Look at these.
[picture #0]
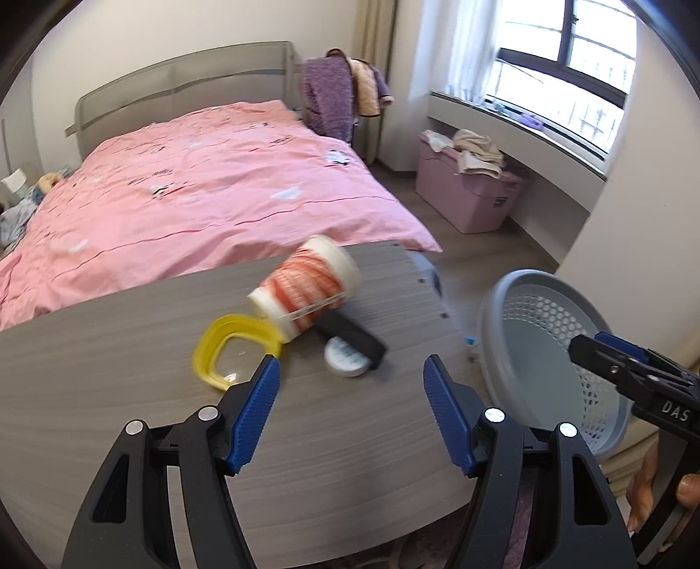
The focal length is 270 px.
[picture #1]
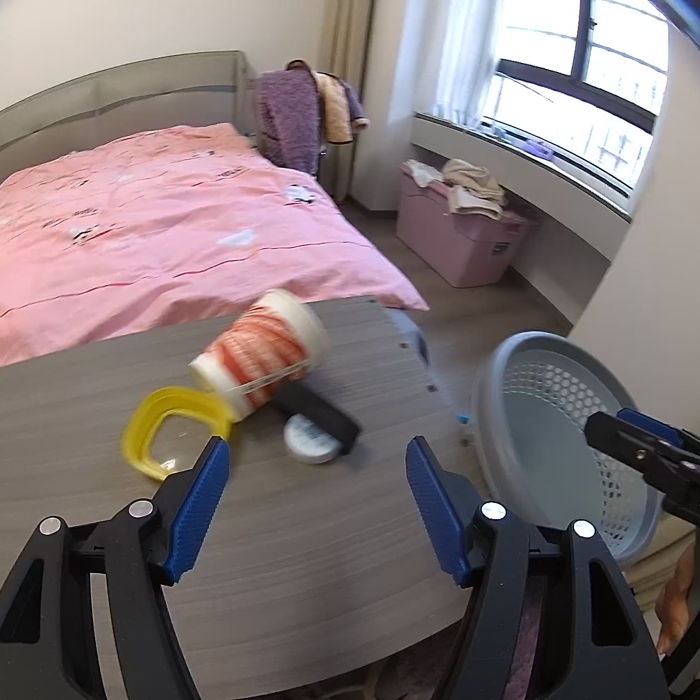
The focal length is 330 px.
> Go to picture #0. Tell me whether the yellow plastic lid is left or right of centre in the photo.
left
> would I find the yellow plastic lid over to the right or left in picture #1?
left
